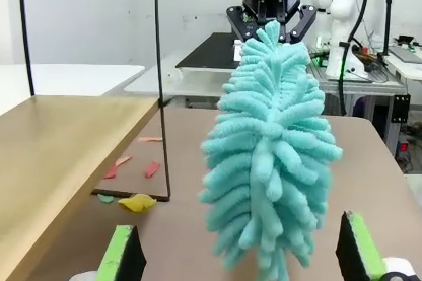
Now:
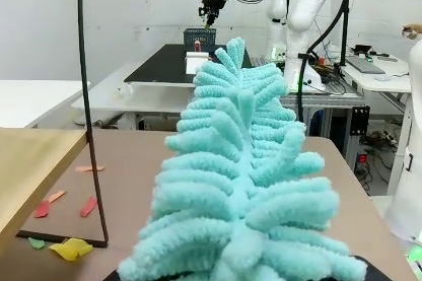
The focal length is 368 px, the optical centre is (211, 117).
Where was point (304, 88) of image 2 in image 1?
[347, 76]
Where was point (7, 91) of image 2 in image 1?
[66, 74]
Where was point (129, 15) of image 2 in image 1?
[177, 5]
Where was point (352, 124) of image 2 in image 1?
[393, 112]
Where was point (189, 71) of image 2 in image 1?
[237, 58]
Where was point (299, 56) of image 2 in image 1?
[341, 44]
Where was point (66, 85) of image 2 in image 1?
[122, 69]
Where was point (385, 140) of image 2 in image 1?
out of view
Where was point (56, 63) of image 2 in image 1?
[107, 50]
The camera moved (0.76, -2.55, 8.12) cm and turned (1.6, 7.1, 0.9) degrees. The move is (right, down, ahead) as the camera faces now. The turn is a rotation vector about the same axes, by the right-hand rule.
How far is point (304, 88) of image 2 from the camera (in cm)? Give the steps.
Match in image 1: (347, 76)
Lens distortion: too large to triangulate
Depth ≈ 168.8 cm
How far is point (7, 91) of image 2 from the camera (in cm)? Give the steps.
Match in image 1: (66, 74)
Lens distortion: too large to triangulate
Depth ≈ 114.3 cm
